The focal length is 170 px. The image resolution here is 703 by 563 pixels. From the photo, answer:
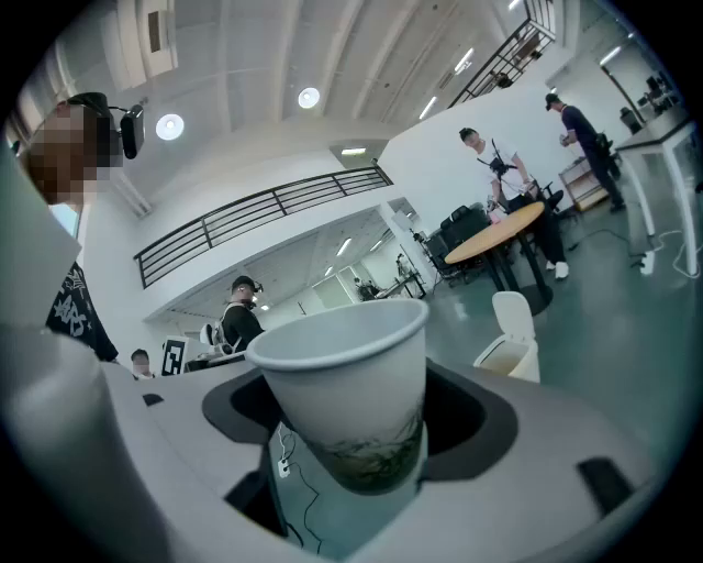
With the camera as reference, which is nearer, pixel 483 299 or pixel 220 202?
pixel 483 299

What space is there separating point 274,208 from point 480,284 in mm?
3739

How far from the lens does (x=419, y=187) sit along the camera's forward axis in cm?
342.2

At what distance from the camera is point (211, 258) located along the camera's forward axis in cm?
216.3

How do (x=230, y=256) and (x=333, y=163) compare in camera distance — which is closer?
(x=230, y=256)

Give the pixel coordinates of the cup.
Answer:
(346, 384)

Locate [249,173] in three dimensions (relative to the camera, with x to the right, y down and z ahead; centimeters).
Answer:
(-224.8, -235.9, 291.2)

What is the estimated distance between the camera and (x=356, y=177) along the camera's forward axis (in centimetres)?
383.2

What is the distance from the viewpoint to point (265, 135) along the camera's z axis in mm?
2731

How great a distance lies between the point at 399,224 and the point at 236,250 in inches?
114.09

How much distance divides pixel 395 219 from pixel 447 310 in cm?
187.7

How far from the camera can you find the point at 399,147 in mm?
3223

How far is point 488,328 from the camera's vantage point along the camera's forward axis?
122.3 centimetres

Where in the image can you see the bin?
(517, 357)

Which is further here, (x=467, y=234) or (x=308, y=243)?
(x=308, y=243)

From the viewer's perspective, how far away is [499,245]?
978mm

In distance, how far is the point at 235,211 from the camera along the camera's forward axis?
2.56 meters

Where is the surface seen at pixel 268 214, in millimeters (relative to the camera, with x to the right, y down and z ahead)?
(-1585, -1245, 2812)

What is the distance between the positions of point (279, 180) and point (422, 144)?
3.17 m
